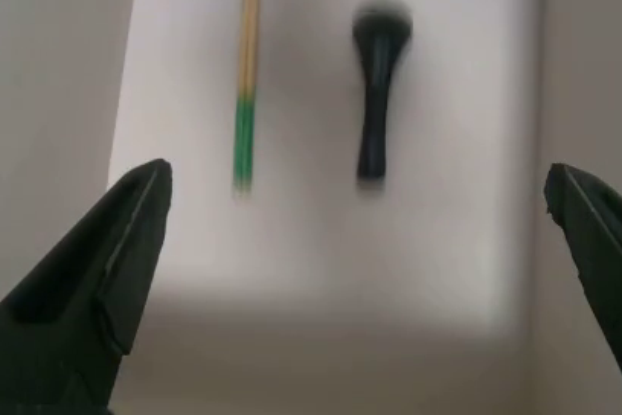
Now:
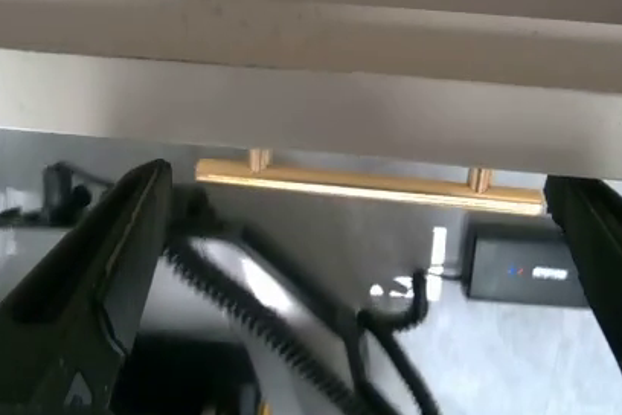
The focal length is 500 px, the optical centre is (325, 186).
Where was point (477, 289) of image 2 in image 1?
out of view
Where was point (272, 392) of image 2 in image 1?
out of view
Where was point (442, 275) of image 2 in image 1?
out of view
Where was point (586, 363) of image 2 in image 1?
out of view
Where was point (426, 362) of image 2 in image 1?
out of view
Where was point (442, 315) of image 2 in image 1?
out of view
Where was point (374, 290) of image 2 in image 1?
out of view
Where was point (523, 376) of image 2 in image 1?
out of view
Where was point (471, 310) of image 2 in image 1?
out of view
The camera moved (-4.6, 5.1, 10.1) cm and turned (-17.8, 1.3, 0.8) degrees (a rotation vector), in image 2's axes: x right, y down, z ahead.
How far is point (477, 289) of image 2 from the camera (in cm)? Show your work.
In image 1: out of view, so can't triangulate
Depth ≈ 67.6 cm
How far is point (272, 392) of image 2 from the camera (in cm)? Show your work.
In image 1: out of view, so can't triangulate
Depth ≈ 47.7 cm
